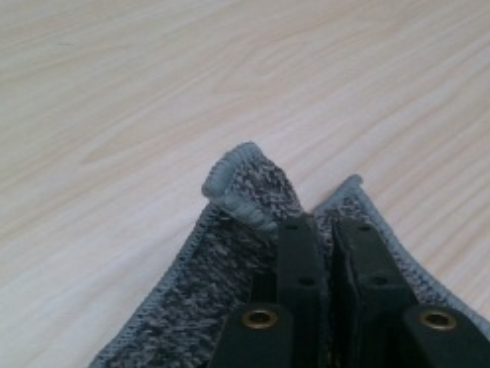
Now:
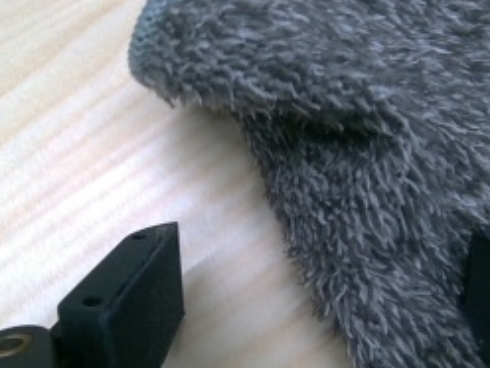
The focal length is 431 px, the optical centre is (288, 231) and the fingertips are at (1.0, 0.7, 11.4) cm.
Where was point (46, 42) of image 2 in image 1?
[48, 328]
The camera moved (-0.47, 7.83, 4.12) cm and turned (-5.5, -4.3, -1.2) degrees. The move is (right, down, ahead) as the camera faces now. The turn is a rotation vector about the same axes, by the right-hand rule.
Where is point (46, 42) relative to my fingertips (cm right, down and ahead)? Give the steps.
In image 1: (48, 328)
Lens distortion: small
Without the rotation = (48, 328) rotated by (5.5, 4.3, 1.2) degrees = (91, 278)
Parallax in y = 278 - 42 = 236 px
Pixels from centre = 278 - 231 = 47 px
Depth = (focal length × move down - pixels from centre × move ahead) / parallax = (431 × 7.83 - 47 × 4.12) / 236 = (3374.73 - 193.64) / 236 = 3181.09 / 236 = 13.5 cm
Right of the camera = (x - centre x) × depth / focal length = (46 - 288) × 13.5 / 431 = -7.6 cm
Down from the camera = (y - centre y) × depth / focal length = (42 - 231) × 13.5 / 431 = -5.9 cm
Offset = (right, down, depth) - fingertips = (-7.6, -5.9, 13.5) - (1.0, 0.7, 11.4) = (-8.6, -6.6, 2.1) cm
Between the fingers? no
